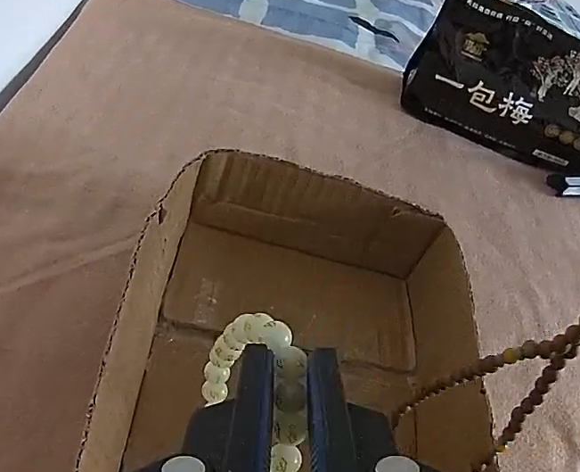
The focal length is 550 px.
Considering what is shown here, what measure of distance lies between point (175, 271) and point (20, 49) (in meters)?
0.26

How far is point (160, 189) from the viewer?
373 millimetres

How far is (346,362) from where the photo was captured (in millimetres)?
314

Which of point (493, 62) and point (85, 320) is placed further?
point (493, 62)

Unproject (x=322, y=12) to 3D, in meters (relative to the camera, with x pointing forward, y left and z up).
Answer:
(0.705, -0.044, 0.303)

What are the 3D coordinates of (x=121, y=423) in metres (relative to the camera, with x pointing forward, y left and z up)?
(0.236, 0.078, -0.087)

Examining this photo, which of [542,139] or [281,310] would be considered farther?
[542,139]

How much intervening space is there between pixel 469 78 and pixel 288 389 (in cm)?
47.1

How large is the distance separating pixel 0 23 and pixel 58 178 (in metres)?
0.14

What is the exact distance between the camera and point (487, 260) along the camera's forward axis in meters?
0.43

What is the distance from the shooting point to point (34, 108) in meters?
0.39

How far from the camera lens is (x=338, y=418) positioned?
0.10 meters

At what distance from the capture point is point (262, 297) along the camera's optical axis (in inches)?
12.94

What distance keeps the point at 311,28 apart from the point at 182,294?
18.26 inches

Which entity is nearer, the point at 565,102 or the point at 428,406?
the point at 428,406

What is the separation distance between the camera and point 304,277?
0.35m

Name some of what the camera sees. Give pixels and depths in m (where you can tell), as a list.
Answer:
- open cardboard box [450,285]: 0.317 m
- black printed bag [520,78]: 0.511 m
- pale green bead bracelet [235,347]

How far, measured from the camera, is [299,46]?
57.5 centimetres
